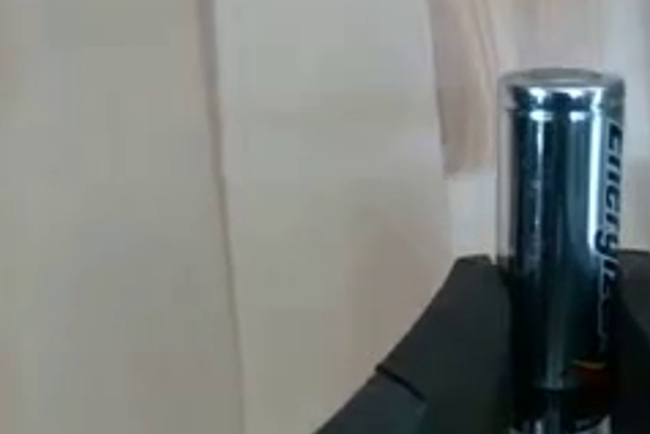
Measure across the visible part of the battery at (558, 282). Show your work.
Physical size ~ 1.0 cm
Edge pixels: (517, 282), (615, 282)
Size in the image = 615 - 517 = 98 px
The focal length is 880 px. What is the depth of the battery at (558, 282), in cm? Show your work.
Depth = focal length * physical size / size in the image = 880 * 1.0 / 98 = 9.0 cm
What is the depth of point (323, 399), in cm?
17.4
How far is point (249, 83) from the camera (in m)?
0.180
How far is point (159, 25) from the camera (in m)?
0.181
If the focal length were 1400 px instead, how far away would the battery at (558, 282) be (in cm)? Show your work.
Depth = focal length * physical size / size in the image = 1400 * 1.0 / 98 = 14.3 cm
